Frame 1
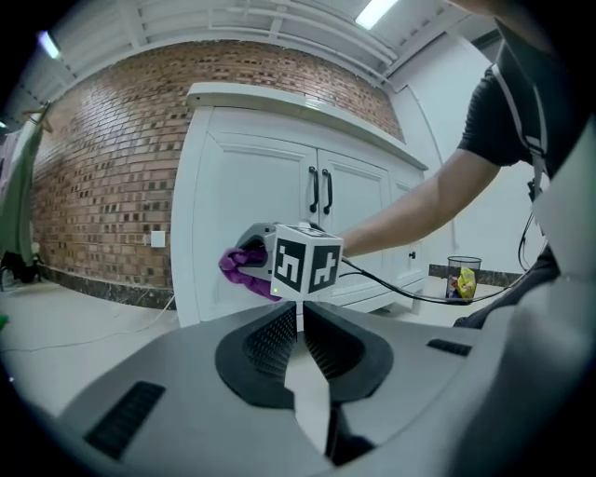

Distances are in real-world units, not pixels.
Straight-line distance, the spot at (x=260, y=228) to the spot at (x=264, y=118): 12.0 inches.
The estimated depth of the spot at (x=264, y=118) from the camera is 12.0 inches.
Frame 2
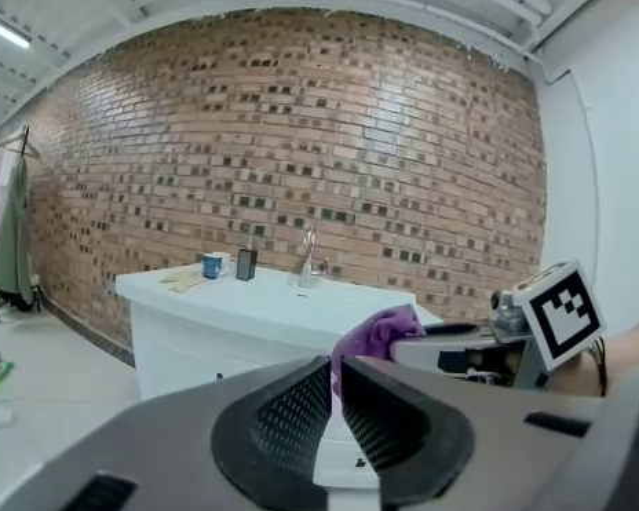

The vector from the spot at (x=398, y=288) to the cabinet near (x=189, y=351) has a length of 33.6 inches.
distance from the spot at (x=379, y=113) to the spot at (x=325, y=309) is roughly 37.0 inches
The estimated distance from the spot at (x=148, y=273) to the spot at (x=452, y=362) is 32.9 inches.
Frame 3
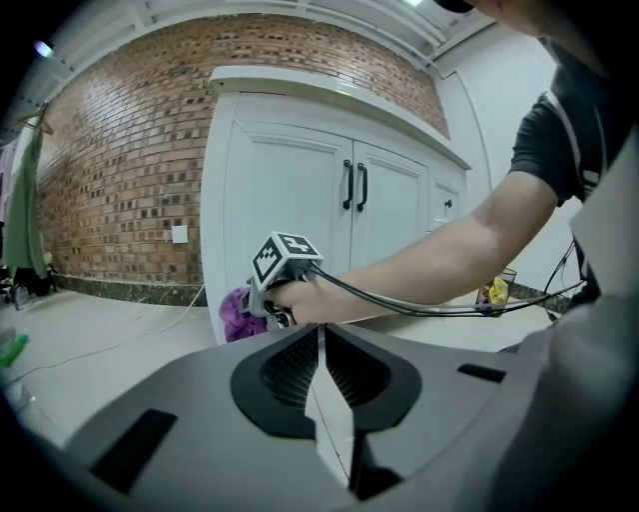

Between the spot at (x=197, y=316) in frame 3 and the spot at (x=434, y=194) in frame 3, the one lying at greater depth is the spot at (x=197, y=316) in frame 3.
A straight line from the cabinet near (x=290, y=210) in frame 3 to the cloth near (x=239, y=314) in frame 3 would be 9.4 inches long.
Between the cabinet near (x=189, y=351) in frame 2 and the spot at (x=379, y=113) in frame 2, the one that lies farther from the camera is the spot at (x=379, y=113) in frame 2.
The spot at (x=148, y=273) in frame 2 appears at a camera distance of 23.8 inches.
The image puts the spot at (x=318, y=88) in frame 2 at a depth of 34.9 inches.
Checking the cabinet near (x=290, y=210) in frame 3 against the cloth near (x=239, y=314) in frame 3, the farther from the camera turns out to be the cabinet.
